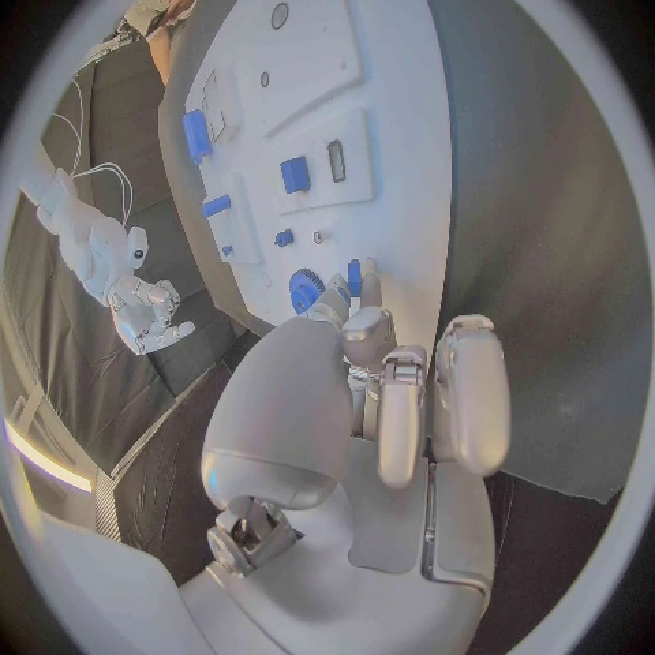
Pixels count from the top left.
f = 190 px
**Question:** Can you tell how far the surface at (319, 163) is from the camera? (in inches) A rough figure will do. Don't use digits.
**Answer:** five inches

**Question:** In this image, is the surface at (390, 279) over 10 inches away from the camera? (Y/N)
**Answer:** N

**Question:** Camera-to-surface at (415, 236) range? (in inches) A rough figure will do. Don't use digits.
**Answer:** four inches

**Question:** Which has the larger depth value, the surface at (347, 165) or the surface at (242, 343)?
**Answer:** the surface at (242, 343)

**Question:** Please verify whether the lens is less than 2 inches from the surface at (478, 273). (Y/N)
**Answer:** N

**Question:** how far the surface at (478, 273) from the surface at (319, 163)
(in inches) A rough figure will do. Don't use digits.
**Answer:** five inches

